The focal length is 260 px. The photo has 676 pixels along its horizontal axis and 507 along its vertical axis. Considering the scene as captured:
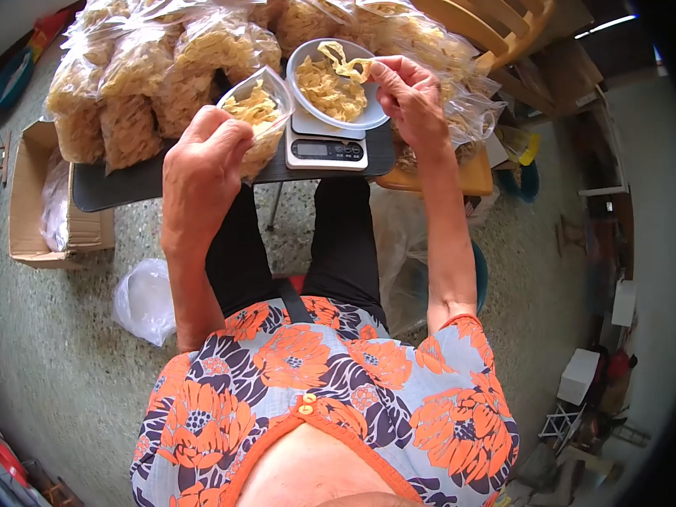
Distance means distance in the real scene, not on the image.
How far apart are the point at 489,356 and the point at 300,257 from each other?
0.747 m

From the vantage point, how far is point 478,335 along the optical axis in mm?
273

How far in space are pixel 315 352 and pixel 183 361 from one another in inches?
6.35

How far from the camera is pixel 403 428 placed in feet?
0.645

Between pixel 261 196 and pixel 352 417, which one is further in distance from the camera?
pixel 261 196

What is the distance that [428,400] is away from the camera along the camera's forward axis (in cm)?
22.6

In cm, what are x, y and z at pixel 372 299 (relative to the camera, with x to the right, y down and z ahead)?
(6.8, 8.9, 50.3)

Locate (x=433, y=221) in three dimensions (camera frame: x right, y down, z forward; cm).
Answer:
(12.8, -4.1, 32.8)

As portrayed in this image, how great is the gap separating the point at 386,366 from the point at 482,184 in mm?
635

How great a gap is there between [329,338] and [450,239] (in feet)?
0.644

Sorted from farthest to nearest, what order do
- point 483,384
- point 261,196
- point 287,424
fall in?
point 261,196 > point 483,384 > point 287,424

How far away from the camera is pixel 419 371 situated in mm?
262

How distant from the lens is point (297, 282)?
21.92 inches

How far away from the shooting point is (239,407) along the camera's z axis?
0.671 feet

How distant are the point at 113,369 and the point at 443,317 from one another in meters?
1.193

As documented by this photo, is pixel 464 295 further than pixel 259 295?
No

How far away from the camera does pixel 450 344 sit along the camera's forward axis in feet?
0.908

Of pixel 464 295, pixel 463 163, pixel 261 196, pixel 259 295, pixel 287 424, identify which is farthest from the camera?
pixel 261 196

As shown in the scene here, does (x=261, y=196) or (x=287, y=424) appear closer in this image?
(x=287, y=424)

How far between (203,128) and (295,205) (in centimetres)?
74.4

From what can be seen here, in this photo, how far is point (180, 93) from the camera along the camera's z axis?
9.27 inches

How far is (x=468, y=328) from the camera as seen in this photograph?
0.283m

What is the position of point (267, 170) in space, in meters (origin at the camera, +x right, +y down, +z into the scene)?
(-0.110, -0.131, 0.386)
